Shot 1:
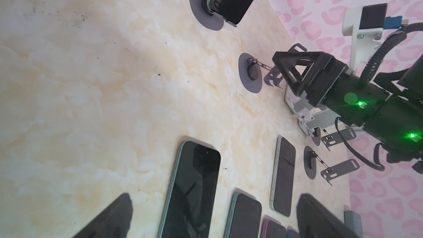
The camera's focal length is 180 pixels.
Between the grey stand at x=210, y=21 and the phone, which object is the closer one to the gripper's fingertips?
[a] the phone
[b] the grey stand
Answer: a
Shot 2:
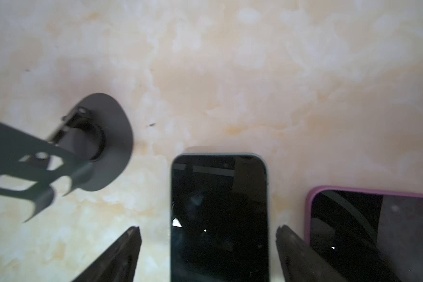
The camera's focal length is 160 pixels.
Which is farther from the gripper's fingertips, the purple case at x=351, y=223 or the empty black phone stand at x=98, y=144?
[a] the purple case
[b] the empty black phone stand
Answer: b
